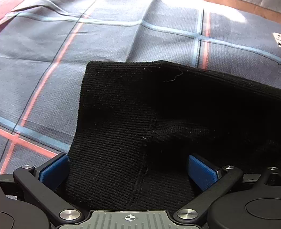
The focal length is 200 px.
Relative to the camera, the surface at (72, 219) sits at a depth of 61 mm.
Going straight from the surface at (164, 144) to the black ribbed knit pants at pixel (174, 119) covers 22 mm.
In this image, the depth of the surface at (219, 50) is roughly 201 mm.
